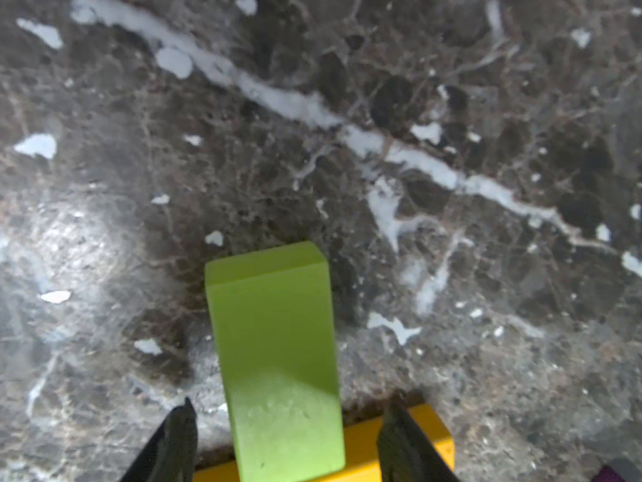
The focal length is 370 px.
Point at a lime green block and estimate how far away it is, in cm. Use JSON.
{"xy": [265, 289], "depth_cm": 8.8}
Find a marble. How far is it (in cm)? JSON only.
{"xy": [498, 89], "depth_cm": 10.4}
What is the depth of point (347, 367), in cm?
11.6
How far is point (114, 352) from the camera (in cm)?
10.0
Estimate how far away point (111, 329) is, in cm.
9.9
